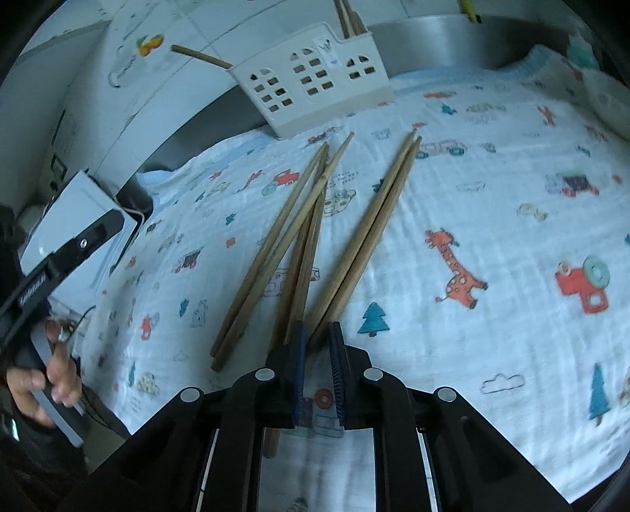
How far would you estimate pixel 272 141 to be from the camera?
349 mm

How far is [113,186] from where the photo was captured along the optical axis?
0.499 m

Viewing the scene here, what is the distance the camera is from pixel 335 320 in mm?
133

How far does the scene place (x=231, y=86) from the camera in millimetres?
339

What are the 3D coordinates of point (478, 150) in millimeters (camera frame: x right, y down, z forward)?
(137, -98, 150)

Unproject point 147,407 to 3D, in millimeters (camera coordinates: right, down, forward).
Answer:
(-160, 134, 162)

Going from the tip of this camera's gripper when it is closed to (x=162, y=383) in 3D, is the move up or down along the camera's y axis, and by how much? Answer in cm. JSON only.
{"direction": "down", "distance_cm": 6.8}

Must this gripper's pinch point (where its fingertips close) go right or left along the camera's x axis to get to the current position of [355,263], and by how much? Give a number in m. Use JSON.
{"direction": "right", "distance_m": 0.024}

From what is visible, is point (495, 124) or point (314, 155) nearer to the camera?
point (495, 124)

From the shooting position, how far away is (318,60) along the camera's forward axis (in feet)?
0.727

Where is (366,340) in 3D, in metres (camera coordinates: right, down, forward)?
(0.027, 0.037, 0.119)

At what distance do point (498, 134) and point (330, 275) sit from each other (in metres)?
0.201

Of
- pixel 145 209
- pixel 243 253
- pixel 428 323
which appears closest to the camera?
pixel 428 323

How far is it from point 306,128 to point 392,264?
272 millimetres

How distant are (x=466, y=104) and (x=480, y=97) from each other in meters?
0.038

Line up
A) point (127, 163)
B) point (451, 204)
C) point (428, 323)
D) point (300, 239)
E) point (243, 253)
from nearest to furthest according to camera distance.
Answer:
point (428, 323), point (451, 204), point (300, 239), point (243, 253), point (127, 163)

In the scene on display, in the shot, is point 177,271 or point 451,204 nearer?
point 451,204

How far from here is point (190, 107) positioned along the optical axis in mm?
365

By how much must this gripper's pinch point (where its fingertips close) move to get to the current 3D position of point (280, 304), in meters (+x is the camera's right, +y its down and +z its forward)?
(-0.023, -0.012, 0.028)

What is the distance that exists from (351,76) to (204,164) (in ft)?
1.047

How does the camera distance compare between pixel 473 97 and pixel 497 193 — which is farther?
pixel 473 97

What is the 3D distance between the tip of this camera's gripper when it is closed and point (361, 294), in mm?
34

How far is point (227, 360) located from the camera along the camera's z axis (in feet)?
0.505

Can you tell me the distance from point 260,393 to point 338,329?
5.3cm

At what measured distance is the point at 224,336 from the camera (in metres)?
0.163

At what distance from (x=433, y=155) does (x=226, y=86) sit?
39.8 centimetres

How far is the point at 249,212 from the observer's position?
0.246 m
